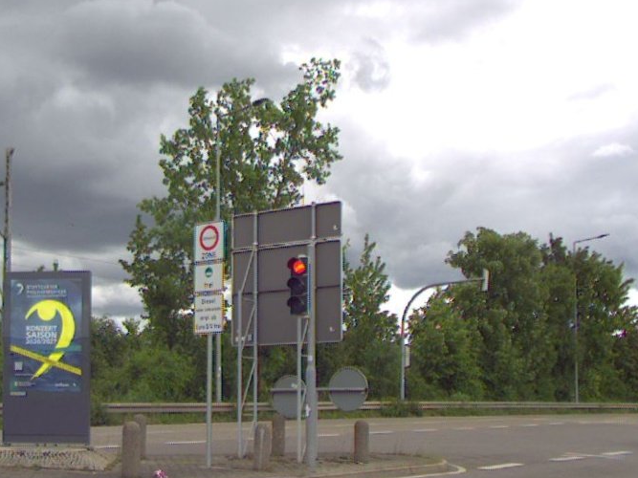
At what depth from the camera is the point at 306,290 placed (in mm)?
16683

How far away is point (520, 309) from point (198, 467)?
48043 mm

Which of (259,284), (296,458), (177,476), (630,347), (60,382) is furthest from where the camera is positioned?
(630,347)

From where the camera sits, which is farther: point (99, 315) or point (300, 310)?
point (99, 315)

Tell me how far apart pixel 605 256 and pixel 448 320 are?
66.4 feet

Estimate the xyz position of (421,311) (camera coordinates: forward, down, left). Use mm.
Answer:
(53665, 3847, -5441)

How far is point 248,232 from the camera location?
17.6m

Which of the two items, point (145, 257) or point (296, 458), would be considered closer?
point (296, 458)

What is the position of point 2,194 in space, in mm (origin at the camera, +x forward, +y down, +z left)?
(35008, -1793, 12011)

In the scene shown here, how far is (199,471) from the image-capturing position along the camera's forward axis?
40.9 feet

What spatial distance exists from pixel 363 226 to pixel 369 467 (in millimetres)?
34102

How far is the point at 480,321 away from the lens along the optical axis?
55653mm

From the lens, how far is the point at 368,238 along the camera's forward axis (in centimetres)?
4884

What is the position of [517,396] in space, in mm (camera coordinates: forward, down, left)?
(57699, 8915, -11358)

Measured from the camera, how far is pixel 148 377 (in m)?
32.5

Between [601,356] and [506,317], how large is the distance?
18484 millimetres

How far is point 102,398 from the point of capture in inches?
1124

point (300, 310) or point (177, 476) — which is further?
point (300, 310)

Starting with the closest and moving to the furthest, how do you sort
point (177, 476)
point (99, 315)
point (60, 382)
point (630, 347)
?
point (177, 476) → point (60, 382) → point (99, 315) → point (630, 347)

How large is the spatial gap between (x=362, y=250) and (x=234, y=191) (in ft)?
41.7

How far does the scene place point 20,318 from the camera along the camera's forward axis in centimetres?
1429

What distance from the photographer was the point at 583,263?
69.4 meters

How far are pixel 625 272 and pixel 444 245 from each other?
767 inches
